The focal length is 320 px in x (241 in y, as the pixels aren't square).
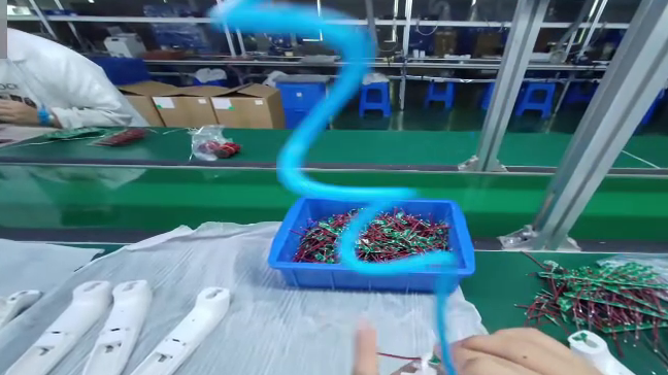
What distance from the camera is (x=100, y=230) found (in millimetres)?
1719

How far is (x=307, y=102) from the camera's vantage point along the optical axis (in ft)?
11.567

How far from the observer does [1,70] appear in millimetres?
1153

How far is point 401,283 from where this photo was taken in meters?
0.386

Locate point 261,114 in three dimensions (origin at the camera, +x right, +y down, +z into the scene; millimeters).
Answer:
(-449, -615, 2182)

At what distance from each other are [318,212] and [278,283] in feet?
0.521

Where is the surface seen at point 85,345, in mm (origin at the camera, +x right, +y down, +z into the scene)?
(-262, 225, 364)

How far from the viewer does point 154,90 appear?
219.1 centimetres

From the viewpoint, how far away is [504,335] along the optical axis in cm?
17.0

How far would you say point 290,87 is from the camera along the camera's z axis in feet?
11.392

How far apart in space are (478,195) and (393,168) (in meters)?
0.258

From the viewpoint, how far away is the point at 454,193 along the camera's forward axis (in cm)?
83.3

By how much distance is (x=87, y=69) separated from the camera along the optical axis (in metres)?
1.177

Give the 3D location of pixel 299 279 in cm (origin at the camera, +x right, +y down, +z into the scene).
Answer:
(-4.2, 15.6, 40.7)
